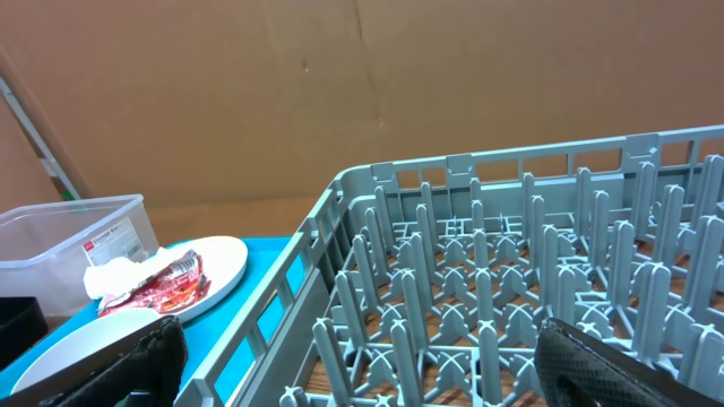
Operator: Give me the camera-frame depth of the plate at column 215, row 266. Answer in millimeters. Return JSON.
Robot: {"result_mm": 499}
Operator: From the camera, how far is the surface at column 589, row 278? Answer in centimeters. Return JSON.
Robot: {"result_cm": 34.1}
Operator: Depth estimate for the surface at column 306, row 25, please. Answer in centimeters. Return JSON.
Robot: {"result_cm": 56.4}
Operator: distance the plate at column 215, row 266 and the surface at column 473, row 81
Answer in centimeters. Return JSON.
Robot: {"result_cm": 45.2}
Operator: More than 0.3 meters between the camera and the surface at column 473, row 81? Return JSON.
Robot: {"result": true}
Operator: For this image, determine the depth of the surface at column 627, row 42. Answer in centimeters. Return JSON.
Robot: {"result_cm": 46.8}
